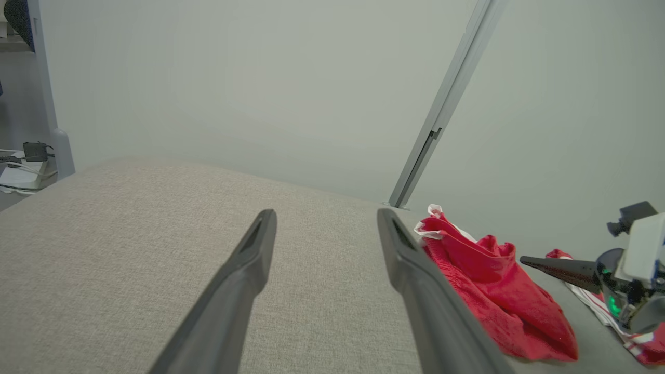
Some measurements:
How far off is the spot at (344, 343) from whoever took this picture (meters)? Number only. 0.222
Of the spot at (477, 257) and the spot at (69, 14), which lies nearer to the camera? spot at (477, 257)
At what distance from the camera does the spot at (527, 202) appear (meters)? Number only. 0.859
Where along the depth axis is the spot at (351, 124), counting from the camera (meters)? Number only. 0.705
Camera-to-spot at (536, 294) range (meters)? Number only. 0.264
